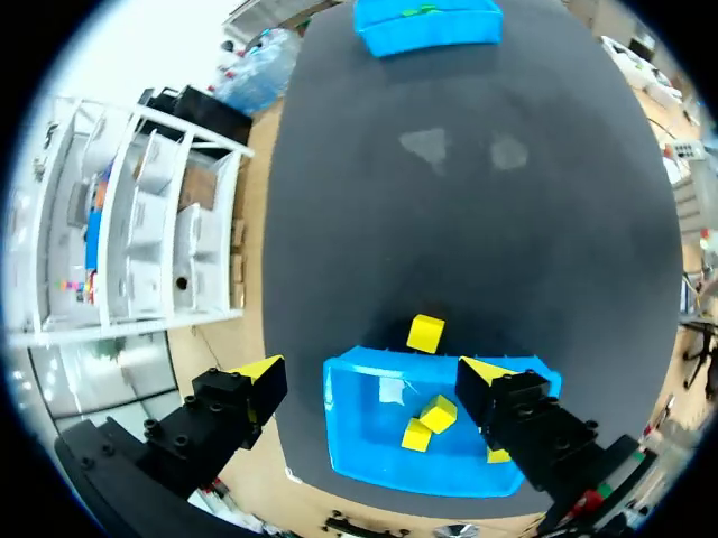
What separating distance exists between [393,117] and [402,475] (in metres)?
0.462

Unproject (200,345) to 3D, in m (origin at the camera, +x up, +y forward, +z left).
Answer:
(-0.628, 1.608, 1.486)

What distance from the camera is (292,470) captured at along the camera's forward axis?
0.344 meters

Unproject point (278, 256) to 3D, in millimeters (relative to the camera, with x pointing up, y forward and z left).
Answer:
(27, 333, 136)

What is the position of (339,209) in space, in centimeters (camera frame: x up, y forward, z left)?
(8.4, 29.6, 4.0)

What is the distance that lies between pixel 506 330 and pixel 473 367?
16.4 centimetres

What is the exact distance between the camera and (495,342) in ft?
0.738

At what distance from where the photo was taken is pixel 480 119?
0.225 metres

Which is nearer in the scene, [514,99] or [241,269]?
[514,99]

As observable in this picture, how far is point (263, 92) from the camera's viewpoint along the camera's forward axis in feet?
3.895

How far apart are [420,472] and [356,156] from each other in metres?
0.418

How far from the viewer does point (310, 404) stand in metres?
0.316

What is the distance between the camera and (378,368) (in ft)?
0.658

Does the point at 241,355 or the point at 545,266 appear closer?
the point at 545,266

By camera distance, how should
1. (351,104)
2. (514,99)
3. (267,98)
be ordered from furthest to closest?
(267,98) → (351,104) → (514,99)

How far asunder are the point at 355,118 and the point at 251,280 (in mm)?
1312

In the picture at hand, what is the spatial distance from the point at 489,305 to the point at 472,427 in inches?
6.16

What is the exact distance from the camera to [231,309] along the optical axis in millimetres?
1343

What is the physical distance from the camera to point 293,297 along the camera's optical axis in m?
0.323

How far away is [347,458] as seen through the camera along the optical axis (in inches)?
9.29

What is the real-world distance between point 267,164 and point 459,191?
1.490 m

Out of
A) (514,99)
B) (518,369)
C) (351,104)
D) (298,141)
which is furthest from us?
(298,141)

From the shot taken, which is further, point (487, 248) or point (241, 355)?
point (241, 355)
